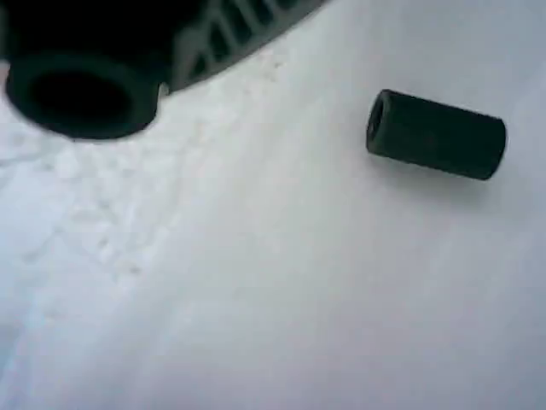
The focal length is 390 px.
Input: From the camera's point of view, is the surface at x=51, y=146 more than 50 cm away? (Y/N)
Output: N
Input: how far away is the surface at x=54, y=145 from the camera in this shot
Output: 22.7 cm
Input: Quick sanity check: the surface at x=474, y=193 more than 51 cm out from the camera? (Y/N)
Output: N
Input: Distance from the surface at x=318, y=90 to the surface at x=496, y=192?
Output: 12.2 cm
Input: The surface at x=412, y=173 is how far from the surface at x=51, y=146?
Output: 21.2 cm
Input: Checking: how far is the surface at x=54, y=145 from the surface at x=347, y=149?
Output: 17.1 cm
Input: Work out how far the surface at x=412, y=173 is from the camera's viewpoint.
Output: 22.9 cm
